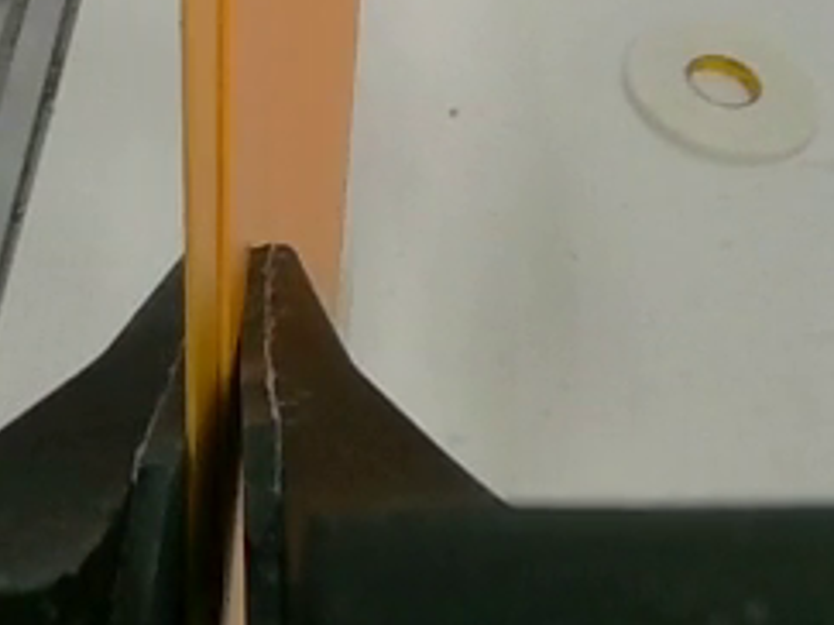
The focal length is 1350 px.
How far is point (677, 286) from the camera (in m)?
0.650
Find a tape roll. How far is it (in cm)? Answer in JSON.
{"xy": [722, 94], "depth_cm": 74.6}
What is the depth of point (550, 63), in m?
0.756
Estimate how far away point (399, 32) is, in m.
0.759
